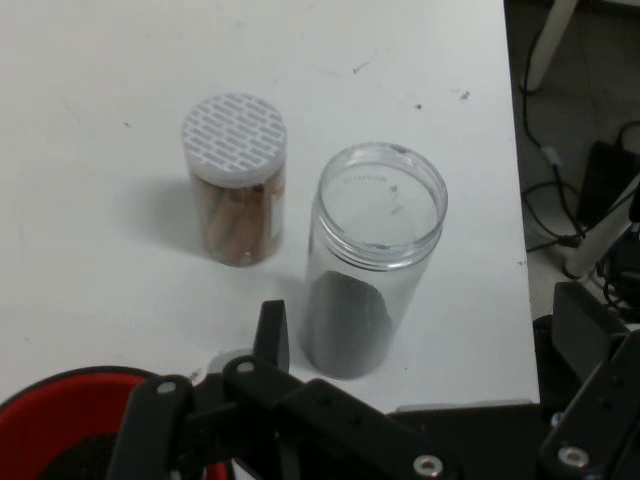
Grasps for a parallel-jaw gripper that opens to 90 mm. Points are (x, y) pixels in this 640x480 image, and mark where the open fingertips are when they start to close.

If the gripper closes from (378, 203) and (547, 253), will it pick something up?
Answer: No

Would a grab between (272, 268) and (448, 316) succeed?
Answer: No

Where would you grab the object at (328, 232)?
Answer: [[294, 207], [457, 250]]

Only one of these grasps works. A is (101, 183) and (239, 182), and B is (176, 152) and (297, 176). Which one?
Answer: B

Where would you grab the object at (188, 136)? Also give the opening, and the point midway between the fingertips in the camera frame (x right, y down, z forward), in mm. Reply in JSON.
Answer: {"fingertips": [[170, 166], [301, 157]], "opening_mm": 84, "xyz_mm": [-55, -51, 394]}

